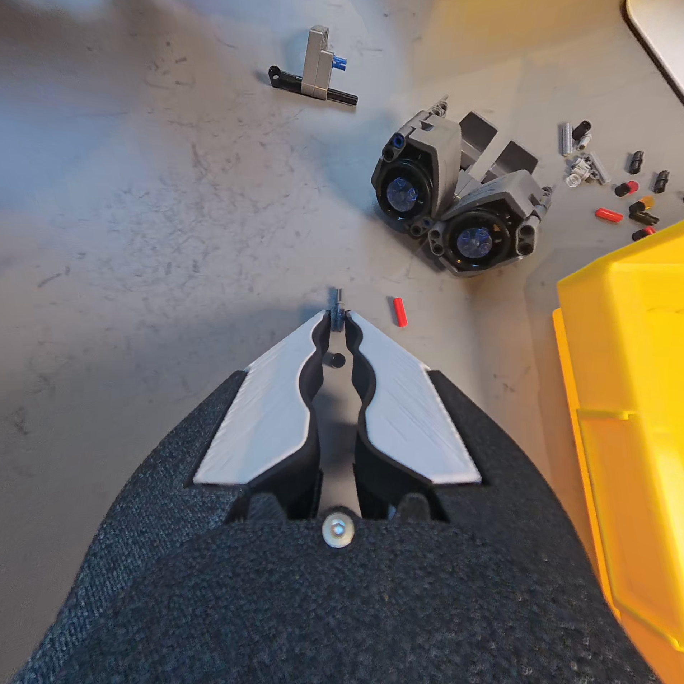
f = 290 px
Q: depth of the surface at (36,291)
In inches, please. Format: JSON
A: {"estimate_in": 5.6}
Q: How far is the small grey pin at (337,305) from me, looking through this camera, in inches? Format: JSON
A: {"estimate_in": 6.1}
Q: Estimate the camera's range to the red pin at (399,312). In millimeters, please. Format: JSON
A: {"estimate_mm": 156}
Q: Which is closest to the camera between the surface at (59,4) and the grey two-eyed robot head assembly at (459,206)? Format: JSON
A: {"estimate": "grey two-eyed robot head assembly at (459,206)"}
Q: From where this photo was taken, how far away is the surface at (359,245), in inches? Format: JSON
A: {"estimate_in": 6.5}
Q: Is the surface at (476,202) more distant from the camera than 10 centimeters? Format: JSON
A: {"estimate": true}
